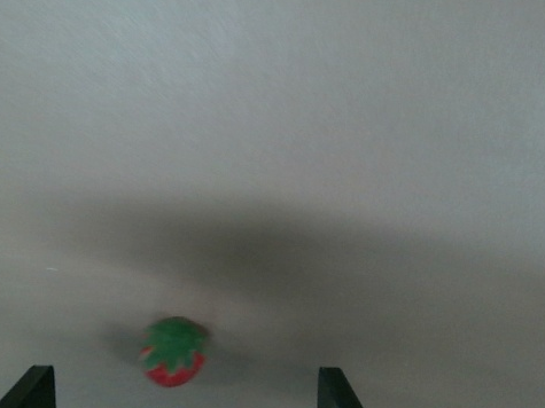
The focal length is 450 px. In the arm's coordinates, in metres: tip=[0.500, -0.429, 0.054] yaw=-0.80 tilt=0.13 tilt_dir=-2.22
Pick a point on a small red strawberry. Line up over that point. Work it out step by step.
Small red strawberry: pixel (173, 351)
Where the gripper would land: (192, 308)
Gap right in the image ≈ -0.008 m
Gap up in the image ≈ -0.010 m
Image right, in the arm's axes = (cos(yaw), sin(yaw)) = (cos(-0.80), sin(-0.80)) = (0.697, -0.717)
Image up, in the arm's axes = (-sin(yaw), cos(yaw)) = (0.717, 0.697)
Move = gap right × image right + gap up × image up = -0.008 × (0.697, -0.717) + (-0.010) × (0.717, 0.697) = (-0.013, -0.001) m
New position = tip + move = (0.500, -0.429) + (-0.013, -0.001) = (0.487, -0.430) m
Distance to move = √((-0.013)² + (-0.001)²) = 0.013 m
Lined up to begin with (within 0.02 m)? 0.013 < 0.02, so yes
